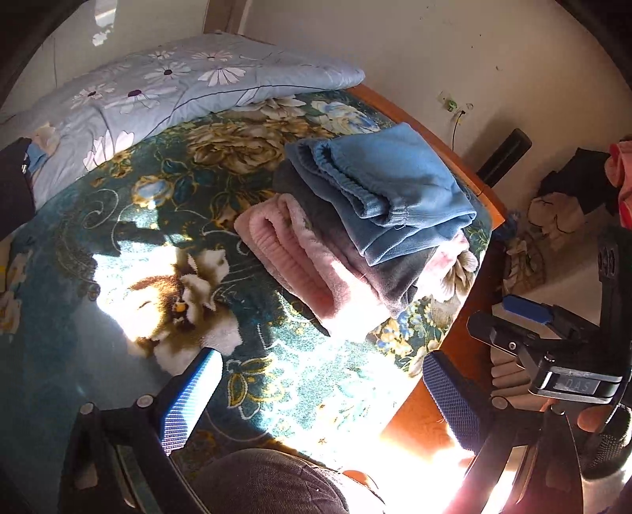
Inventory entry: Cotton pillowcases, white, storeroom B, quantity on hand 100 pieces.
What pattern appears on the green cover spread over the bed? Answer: The green cover bears a pattern of large flowers and leaves.
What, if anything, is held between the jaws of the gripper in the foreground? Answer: The jaws of the gripper in the foreground are open and hold nothing.
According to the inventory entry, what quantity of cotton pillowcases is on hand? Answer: The inventory entry records 100 pieces on hand.
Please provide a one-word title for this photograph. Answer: Laundry
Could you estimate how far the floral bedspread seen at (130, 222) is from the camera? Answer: 0.259 m
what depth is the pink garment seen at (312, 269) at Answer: 0.245 m
